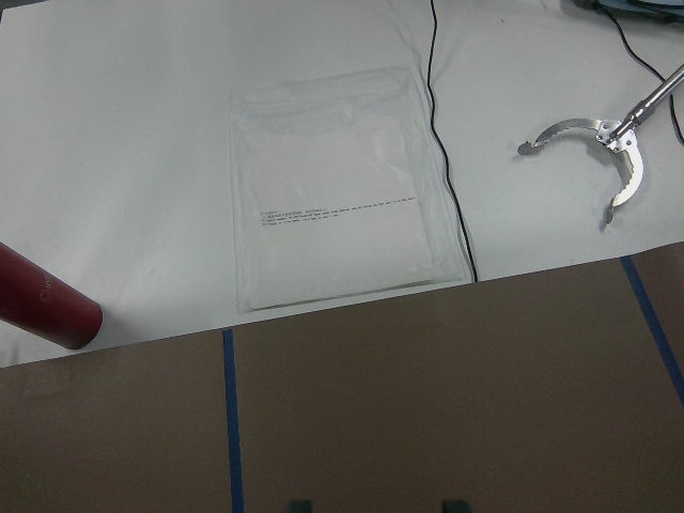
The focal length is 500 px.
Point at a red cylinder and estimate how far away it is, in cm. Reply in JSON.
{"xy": [42, 309], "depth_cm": 51.5}
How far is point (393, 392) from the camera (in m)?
0.456
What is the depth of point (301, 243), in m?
0.640
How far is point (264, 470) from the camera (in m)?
0.436
